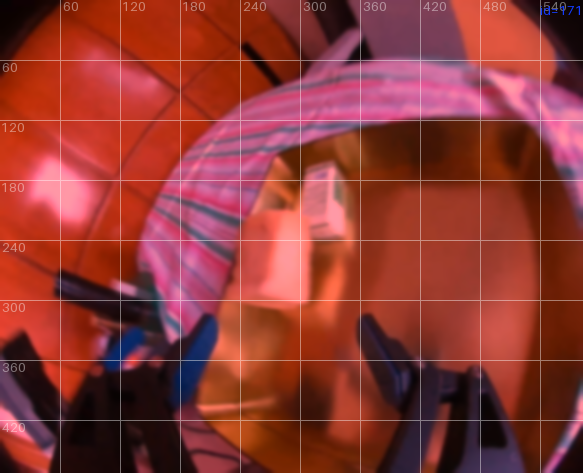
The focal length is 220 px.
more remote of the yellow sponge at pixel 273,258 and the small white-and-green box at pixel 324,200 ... The small white-and-green box.
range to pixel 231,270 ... 7 in.
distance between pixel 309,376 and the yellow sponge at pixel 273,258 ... 4 in.
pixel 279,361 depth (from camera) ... 7 in.
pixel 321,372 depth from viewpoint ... 6 in.
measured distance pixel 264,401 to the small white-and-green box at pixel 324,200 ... 8 in.
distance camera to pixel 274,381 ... 7 in.
